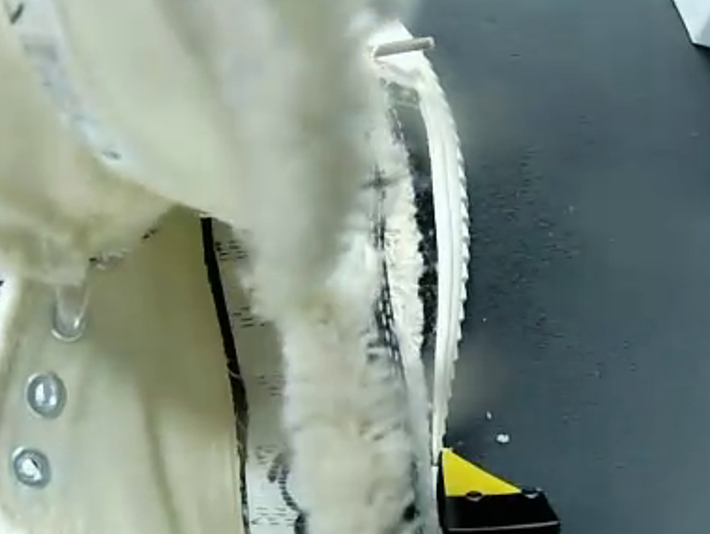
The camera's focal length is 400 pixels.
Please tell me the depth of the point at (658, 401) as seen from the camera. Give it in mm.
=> ~99 millimetres
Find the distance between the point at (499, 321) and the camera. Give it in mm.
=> ~121 millimetres
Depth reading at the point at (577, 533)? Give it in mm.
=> ~99 millimetres
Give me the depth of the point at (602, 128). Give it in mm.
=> ~119 millimetres
